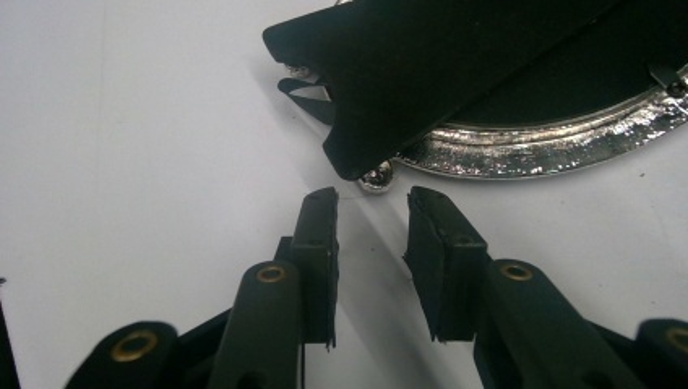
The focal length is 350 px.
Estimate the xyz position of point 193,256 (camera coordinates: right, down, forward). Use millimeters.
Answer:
(-49, 20, 115)

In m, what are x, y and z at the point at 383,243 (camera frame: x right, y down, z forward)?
(0.013, 0.015, 0.111)

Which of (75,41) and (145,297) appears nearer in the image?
(145,297)

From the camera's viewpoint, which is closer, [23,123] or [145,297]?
[145,297]

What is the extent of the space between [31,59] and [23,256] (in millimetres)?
90

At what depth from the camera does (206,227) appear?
0.389 ft

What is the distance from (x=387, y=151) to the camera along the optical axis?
0.360ft

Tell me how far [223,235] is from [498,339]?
8.8 cm

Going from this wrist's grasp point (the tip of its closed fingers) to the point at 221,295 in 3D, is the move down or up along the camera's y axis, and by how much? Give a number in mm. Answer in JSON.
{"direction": "down", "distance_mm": 23}

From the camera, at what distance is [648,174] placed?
0.11 metres

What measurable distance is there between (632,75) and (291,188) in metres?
0.12

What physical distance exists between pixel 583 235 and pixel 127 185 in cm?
15.4

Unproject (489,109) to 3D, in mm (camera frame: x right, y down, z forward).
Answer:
(49, -29, 117)

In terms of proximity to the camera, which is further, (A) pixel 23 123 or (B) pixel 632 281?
(A) pixel 23 123

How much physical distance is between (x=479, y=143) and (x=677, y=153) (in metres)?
0.07

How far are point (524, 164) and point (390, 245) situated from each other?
51mm

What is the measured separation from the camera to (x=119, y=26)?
0.15 meters

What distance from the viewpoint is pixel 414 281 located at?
0.332ft

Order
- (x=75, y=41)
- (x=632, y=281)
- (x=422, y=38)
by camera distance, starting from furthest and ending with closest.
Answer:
1. (x=75, y=41)
2. (x=422, y=38)
3. (x=632, y=281)

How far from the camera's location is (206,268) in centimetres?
11.4

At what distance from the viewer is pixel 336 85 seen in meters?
0.12

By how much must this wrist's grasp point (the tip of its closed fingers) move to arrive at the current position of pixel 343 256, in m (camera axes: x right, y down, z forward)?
(-0.009, 0.011, -0.001)

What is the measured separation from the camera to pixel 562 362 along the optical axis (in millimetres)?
48

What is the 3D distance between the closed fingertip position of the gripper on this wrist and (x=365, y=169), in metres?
0.02

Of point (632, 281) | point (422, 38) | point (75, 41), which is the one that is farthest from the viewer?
point (75, 41)

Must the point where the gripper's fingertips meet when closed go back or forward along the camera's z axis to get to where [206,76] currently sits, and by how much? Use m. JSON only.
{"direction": "forward", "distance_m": 0.029}

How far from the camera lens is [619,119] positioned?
113 mm
